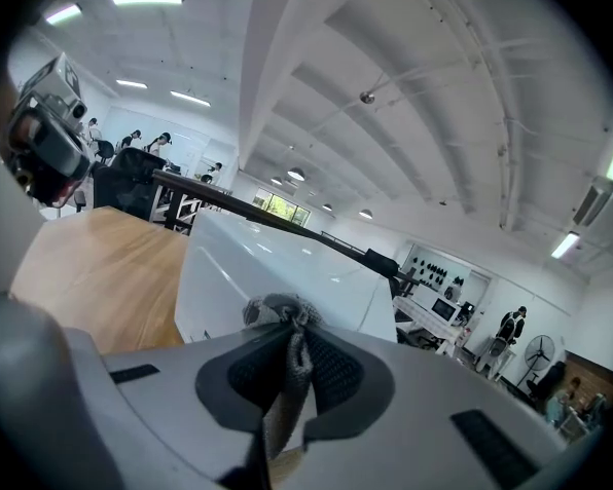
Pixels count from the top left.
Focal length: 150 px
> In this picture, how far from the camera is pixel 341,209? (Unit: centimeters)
about 690.7 centimeters
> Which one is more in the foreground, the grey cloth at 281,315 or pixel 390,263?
the grey cloth at 281,315
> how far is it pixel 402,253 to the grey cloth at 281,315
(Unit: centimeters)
about 608.3 centimeters
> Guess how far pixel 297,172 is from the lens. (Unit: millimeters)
about 4234 millimeters
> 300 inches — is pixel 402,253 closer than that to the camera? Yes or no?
yes
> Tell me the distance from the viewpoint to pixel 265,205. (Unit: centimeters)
about 601.7 centimeters
